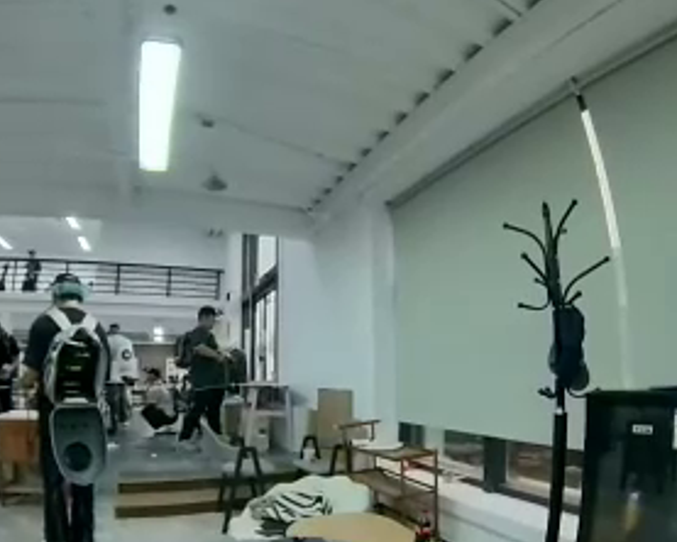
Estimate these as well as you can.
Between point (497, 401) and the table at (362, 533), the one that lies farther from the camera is point (497, 401).
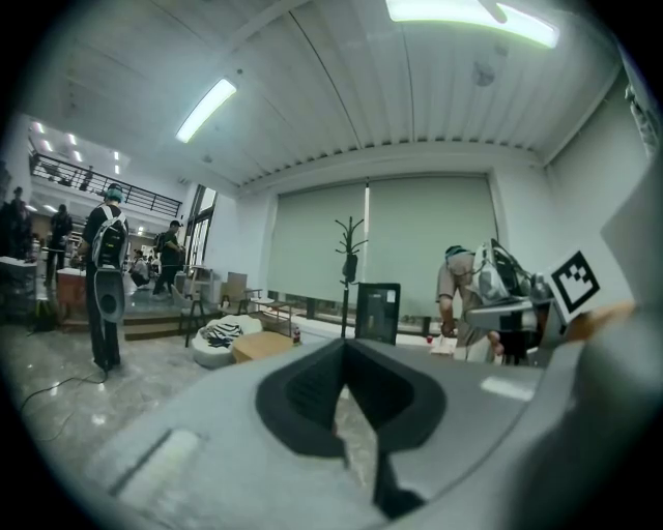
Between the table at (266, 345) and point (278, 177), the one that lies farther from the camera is point (278, 177).
